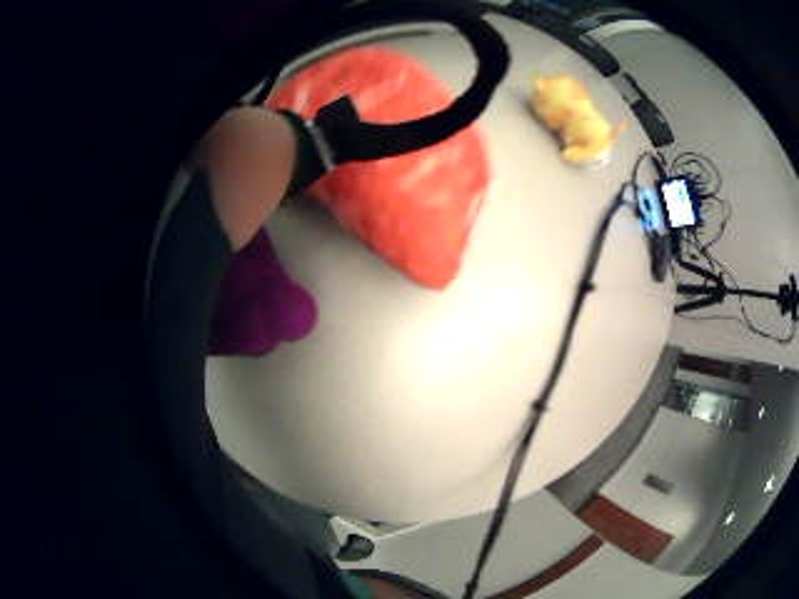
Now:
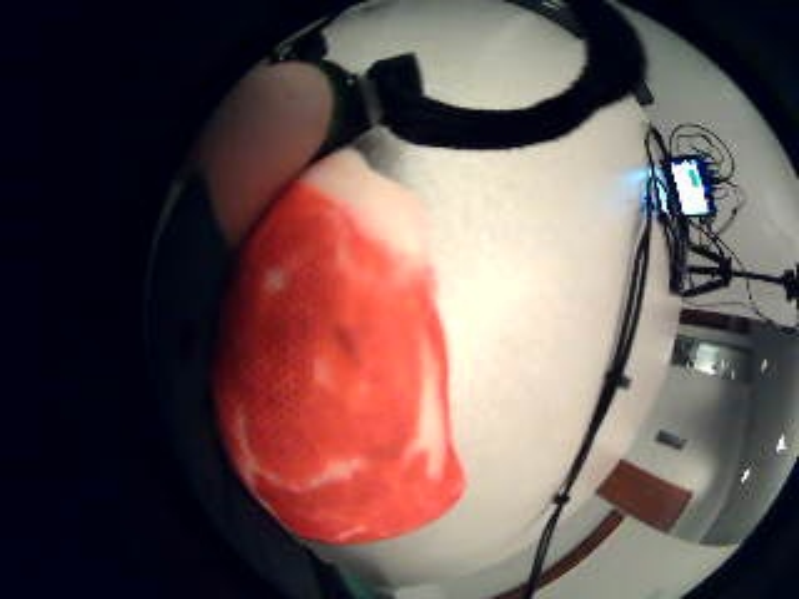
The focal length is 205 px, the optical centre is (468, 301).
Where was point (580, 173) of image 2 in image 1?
[544, 155]
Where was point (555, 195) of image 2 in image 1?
[529, 160]
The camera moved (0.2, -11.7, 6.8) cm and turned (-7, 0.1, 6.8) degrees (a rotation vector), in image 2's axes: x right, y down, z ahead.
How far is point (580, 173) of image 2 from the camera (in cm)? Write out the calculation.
Same point in image 1: (544, 155)
Lens distortion: too large to triangulate
Depth by eye ≈ 8.2 cm
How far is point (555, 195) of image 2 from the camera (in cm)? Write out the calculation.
Same point in image 1: (529, 160)
Lens distortion: too large to triangulate
Depth by eye ≈ 7.8 cm
